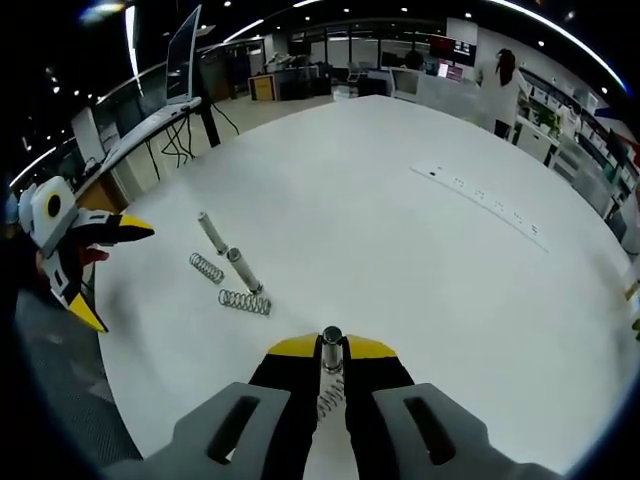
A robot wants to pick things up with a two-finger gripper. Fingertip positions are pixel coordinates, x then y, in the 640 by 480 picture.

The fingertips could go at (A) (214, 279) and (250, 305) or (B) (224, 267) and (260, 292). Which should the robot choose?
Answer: B

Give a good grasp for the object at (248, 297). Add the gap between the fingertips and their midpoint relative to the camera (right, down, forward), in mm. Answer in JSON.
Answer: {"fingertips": [[233, 292], [267, 276]], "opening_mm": 33, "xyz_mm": [-67, 34, 171]}

